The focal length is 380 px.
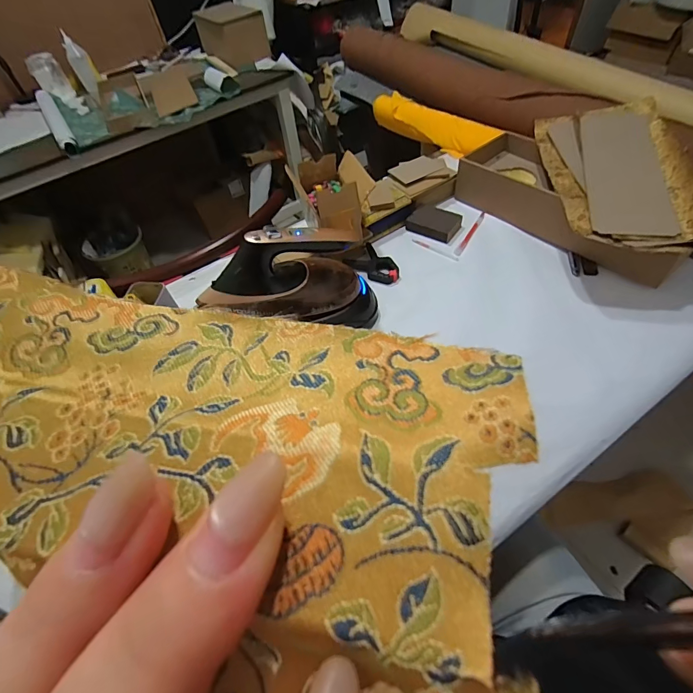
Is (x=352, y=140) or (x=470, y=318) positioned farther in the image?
(x=352, y=140)

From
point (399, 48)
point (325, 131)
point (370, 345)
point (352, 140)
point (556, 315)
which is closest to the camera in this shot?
point (370, 345)

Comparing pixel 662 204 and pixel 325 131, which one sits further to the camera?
pixel 325 131

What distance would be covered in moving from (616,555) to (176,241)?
243.2 centimetres

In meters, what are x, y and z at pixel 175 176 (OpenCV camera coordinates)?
(-0.935, -0.930, 2.086)

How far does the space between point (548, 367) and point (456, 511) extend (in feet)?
1.94

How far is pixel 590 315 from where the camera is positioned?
2.028 feet

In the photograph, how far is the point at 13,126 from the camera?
1472mm

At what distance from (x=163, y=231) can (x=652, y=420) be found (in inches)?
94.59

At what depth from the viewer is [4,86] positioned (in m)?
1.54

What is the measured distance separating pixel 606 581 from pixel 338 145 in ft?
6.74

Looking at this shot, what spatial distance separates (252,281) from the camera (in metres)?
0.54

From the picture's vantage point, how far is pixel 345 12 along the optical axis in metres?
1.92

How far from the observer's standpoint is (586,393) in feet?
1.82

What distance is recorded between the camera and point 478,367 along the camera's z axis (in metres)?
0.09

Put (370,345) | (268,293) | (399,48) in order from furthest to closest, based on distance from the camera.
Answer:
(399,48), (268,293), (370,345)

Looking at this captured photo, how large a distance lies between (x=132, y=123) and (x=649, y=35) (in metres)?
2.27

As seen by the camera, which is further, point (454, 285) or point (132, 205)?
point (132, 205)

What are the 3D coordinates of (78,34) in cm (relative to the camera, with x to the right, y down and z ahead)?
(-118.5, -138.3, 169.3)

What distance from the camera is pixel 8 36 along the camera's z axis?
1510 mm

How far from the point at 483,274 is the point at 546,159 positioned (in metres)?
0.29

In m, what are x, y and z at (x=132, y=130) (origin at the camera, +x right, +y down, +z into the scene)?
(-0.722, -0.730, 1.292)

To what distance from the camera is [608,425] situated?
522mm
